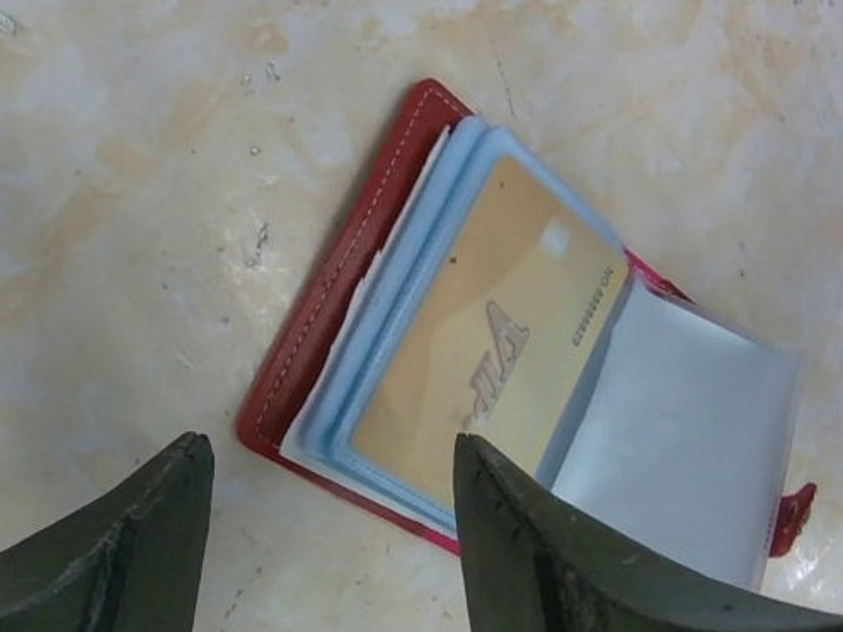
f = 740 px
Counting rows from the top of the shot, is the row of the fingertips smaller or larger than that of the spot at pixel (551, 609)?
smaller
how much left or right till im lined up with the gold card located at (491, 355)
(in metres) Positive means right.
0.041
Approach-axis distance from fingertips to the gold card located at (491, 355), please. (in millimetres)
41
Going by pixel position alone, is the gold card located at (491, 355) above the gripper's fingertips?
yes
